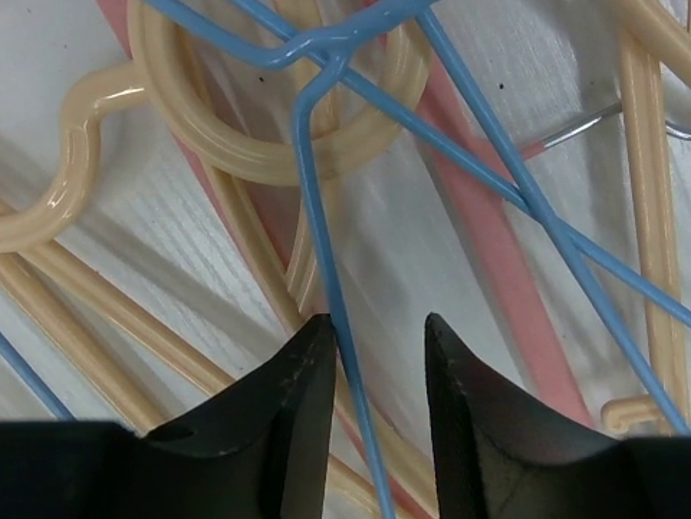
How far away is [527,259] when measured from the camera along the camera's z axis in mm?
158

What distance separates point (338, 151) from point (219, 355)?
0.278 ft

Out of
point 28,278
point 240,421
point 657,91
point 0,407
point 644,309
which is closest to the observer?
point 240,421

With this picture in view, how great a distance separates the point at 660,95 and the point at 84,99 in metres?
0.139

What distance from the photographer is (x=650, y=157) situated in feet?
0.445

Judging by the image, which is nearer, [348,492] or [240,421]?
[240,421]

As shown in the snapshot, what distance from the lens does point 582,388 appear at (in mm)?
170

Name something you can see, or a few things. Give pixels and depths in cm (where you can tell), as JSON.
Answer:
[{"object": "pink-red bar", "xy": [494, 242], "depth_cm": 15.5}, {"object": "blue wire", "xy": [315, 199]}]

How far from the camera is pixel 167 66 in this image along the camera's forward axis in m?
0.126

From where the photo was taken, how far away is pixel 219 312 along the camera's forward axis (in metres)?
0.177

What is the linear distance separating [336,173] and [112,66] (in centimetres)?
6.1

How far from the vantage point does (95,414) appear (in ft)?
0.644

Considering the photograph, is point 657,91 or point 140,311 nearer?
point 657,91

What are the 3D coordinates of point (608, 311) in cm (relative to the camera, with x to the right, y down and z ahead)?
(7.5, 1.5, 15.6)

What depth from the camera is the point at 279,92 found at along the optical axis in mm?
150

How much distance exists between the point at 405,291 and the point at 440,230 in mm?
21

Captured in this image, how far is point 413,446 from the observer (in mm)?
185

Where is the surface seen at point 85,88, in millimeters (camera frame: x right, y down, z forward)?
(-64, -42, 140)
